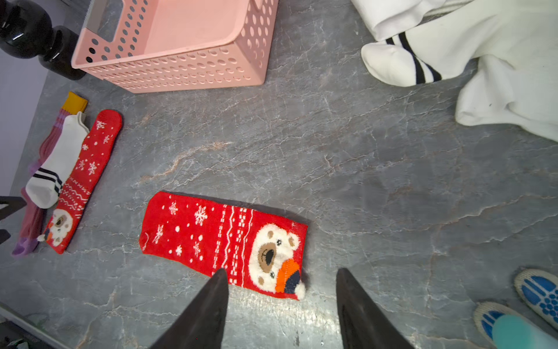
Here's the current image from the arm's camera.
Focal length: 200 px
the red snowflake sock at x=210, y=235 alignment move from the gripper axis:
Left: 88 mm / down: 88 mm.
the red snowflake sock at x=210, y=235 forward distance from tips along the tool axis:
119 mm.
